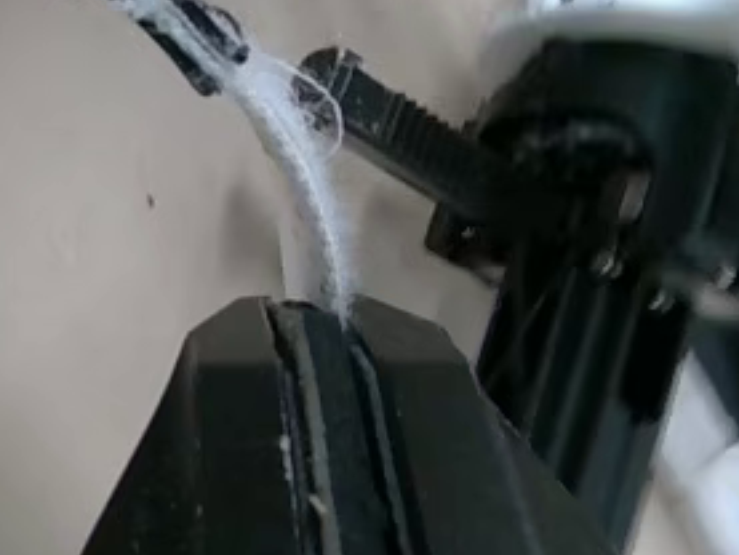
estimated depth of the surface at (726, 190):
166 mm
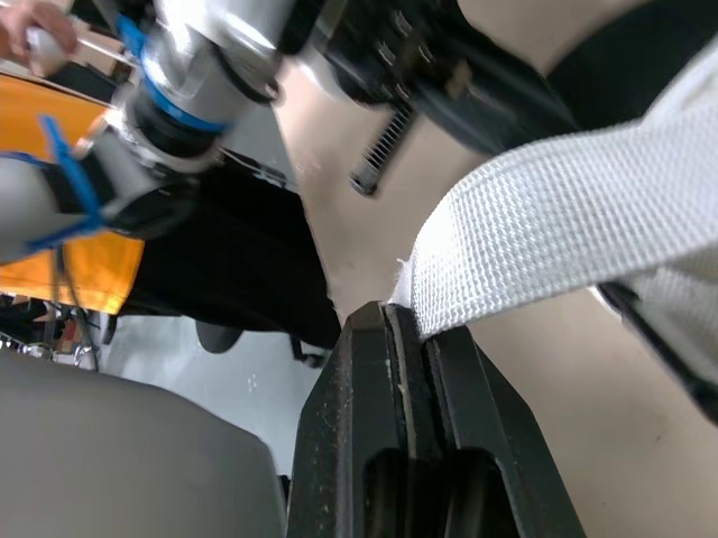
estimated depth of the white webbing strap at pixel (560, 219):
67 mm
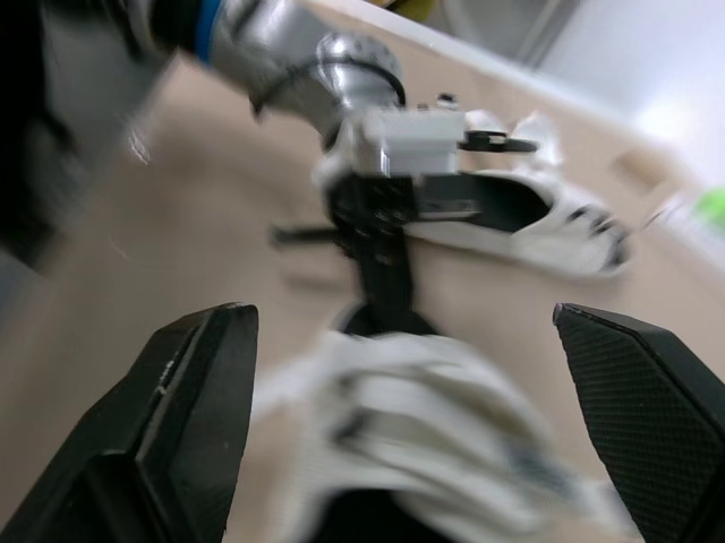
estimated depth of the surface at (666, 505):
67 mm
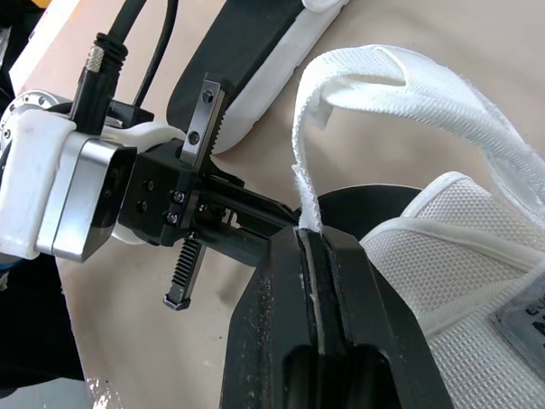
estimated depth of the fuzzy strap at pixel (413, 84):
79 mm
